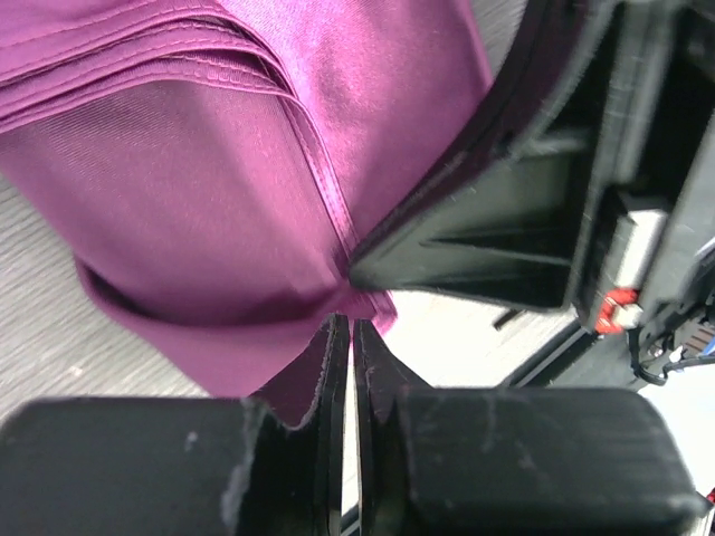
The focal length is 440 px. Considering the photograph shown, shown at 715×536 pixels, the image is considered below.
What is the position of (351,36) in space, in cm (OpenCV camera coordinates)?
(-0.2, -8.0, 14.9)

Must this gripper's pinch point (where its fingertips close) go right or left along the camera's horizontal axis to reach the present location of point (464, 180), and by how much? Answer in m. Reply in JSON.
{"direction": "right", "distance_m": 0.034}

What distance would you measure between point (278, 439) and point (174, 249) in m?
0.116

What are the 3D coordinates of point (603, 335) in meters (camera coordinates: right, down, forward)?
(0.184, 0.049, 0.326)

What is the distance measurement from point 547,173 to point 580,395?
0.352 ft

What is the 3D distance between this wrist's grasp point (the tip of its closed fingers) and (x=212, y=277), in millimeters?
51

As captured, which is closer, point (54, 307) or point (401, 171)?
point (54, 307)

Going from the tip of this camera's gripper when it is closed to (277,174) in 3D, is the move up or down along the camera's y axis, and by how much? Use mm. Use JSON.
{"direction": "up", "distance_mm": 51}

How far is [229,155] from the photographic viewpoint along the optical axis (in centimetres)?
13.9

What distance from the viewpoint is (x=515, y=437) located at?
32mm

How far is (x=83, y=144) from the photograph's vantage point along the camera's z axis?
120 millimetres

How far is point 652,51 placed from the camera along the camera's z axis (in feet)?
0.294

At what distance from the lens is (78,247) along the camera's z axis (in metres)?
0.132

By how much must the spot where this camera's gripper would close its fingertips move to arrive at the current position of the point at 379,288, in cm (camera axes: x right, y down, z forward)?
(1.1, -1.1, 2.3)

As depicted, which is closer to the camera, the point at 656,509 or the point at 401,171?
the point at 656,509

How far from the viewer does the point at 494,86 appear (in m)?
0.135

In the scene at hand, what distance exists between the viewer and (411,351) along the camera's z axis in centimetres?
22.8

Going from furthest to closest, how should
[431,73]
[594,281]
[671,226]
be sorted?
[431,73] > [594,281] > [671,226]

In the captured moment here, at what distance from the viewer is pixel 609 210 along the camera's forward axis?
116 millimetres

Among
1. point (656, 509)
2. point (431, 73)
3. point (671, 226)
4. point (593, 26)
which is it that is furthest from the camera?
point (431, 73)

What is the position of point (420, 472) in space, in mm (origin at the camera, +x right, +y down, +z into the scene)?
(5, 15, 32)

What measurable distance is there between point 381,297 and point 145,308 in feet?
0.284

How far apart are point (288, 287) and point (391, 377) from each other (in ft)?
0.284

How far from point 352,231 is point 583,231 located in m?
0.083

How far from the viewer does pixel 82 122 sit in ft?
0.386

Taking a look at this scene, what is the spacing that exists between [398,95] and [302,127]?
0.136 feet

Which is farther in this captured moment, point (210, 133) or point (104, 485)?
point (210, 133)
